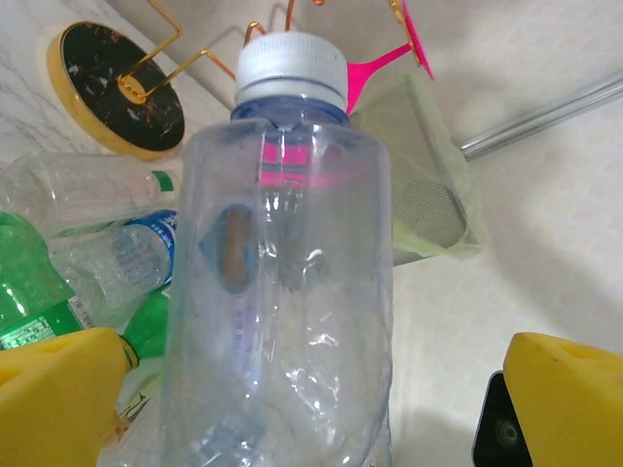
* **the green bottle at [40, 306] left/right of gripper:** Left
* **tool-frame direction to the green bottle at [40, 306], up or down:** Down
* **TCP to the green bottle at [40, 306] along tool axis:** 106 millimetres
